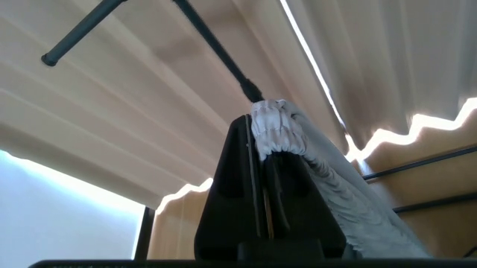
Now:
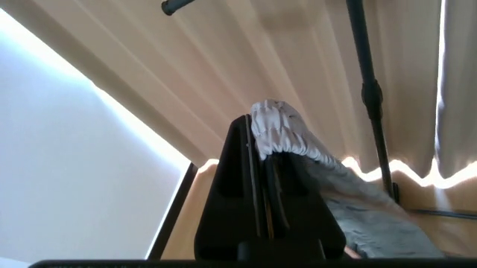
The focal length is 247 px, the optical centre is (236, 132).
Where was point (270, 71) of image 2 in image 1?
[185, 96]
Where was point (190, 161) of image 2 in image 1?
[144, 205]
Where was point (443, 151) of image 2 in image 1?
[350, 127]
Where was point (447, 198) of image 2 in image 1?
[368, 166]
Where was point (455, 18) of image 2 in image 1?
[304, 23]
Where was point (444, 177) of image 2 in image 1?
[360, 149]
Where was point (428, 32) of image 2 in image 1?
[292, 37]
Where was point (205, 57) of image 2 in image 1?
[120, 99]
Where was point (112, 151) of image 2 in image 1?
[50, 219]
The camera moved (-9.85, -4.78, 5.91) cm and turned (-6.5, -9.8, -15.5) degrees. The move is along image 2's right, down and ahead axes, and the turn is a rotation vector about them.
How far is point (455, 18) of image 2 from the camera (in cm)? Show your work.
Match in image 1: (304, 23)
Lens distortion: small
Without the rotation = (304, 23) rotated by (6.5, 9.8, 15.5) degrees = (393, 10)
Disparity in x = 393 - 455 = -62 px
Pixels from centre = 393 - 236 = 157 px
Depth = (focal length * move right - pixels from centre * move ahead) / disparity = (247 * (-9.85) - 157 * 5.91) / (-62) = (-2432.95 - 927.87) / (-62) = -3360.82 / (-62) = 54.2 cm
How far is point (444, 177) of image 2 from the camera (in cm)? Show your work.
Match in image 1: (360, 149)
Lens distortion: small
Without the rotation = (360, 149) rotated by (6.5, 9.8, 15.5) degrees = (410, 163)
Disparity in x = 410 - 444 = -34 px
Pixels from centre = 410 - 236 = 174 px
Depth = (focal length * move right - pixels from centre * move ahead) / disparity = (247 * (-9.85) - 174 * 5.91) / (-34) = (-2432.95 - 1028.34) / (-34) = -3461.29 / (-34) = 101.8 cm
